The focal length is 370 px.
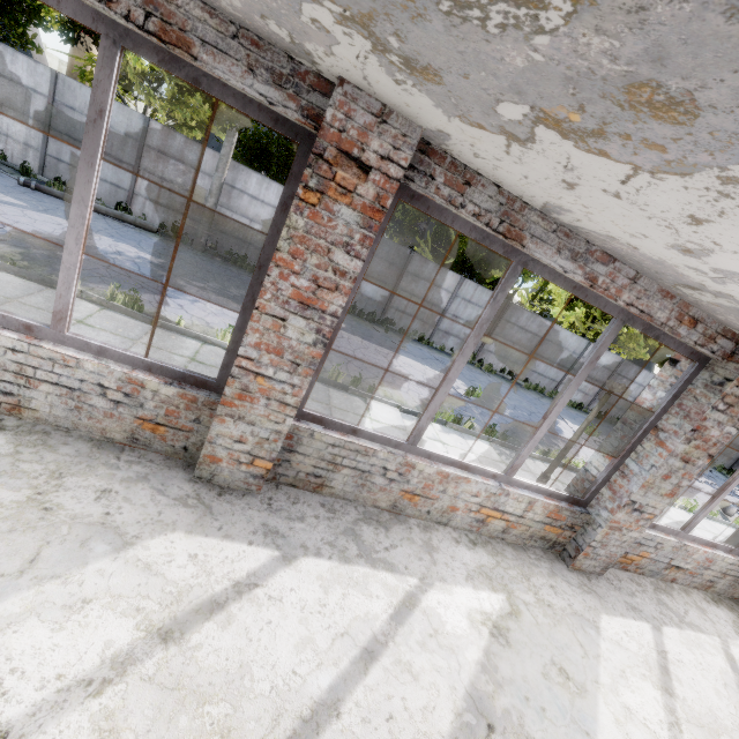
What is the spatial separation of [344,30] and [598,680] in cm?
503

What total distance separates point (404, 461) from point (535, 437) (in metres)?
1.49

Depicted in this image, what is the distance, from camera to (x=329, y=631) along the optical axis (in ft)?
8.50

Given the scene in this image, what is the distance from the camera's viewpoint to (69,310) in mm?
2820

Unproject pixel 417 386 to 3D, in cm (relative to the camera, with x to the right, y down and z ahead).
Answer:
(159, 56, 1229)

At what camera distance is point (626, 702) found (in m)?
3.18

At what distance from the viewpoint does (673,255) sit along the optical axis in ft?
7.90

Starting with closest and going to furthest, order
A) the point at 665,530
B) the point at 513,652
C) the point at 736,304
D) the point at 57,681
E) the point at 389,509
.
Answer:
1. the point at 57,681
2. the point at 736,304
3. the point at 513,652
4. the point at 389,509
5. the point at 665,530

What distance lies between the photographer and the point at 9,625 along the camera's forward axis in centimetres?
189

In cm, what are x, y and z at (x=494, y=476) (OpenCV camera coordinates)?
(142, 121, 419)

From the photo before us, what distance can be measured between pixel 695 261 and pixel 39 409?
15.9 feet

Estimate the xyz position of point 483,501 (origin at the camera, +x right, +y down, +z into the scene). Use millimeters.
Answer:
(1282, 1490, 4164)

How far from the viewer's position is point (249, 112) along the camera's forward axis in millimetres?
2473

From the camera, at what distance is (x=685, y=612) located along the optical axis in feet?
16.1

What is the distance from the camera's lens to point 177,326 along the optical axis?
8.05 m

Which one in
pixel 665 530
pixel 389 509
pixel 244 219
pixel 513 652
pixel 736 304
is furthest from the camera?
pixel 244 219

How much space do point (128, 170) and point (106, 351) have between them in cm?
1566

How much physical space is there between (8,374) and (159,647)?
7.60 feet

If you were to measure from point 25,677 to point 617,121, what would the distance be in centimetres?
347

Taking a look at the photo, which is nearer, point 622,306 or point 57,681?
point 57,681

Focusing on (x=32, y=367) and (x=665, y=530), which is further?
(x=665, y=530)

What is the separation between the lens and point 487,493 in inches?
162

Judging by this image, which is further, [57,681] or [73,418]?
[73,418]
